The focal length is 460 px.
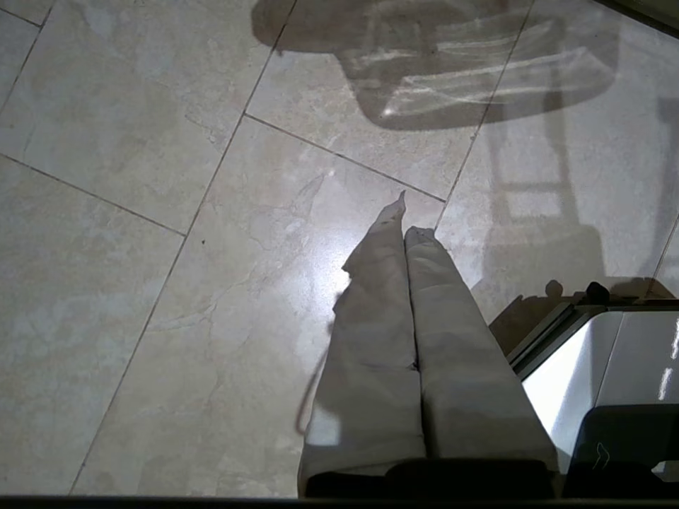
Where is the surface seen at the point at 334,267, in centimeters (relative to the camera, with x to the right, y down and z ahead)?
(-0.7, 1.9, 70.2)

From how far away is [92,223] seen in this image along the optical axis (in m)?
0.718

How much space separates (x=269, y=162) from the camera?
28.08 inches

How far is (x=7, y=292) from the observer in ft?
2.360

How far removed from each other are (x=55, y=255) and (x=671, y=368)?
31.99 inches

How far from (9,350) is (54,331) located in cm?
7.3

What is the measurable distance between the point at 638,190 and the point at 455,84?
325mm

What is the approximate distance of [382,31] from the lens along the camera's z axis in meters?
0.718

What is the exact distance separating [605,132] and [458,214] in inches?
10.38

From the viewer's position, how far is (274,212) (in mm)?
709

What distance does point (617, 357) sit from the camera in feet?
1.414

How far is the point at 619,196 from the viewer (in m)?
0.689

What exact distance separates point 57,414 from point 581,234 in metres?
0.840

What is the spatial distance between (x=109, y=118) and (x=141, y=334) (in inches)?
13.13

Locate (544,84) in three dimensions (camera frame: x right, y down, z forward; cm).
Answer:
(31.9, -26.4, 70.4)

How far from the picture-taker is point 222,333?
27.68 inches

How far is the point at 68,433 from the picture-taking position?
27.84 inches

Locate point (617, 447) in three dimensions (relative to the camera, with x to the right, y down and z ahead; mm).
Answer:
(268, 186, 430)
